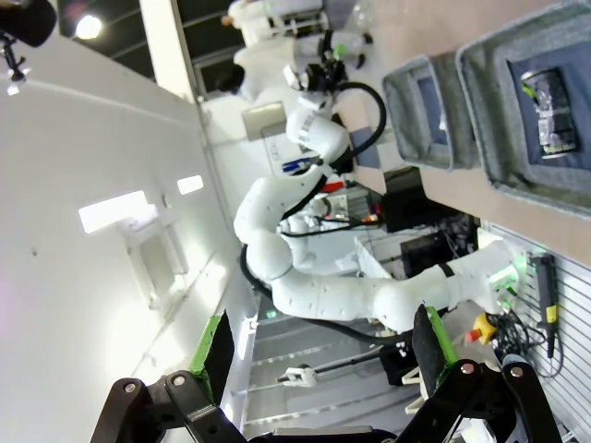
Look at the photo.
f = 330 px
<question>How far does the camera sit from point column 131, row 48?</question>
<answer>5.06 m</answer>
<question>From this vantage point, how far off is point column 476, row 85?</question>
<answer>0.43 m</answer>
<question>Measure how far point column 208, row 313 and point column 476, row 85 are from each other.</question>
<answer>3.71 m</answer>
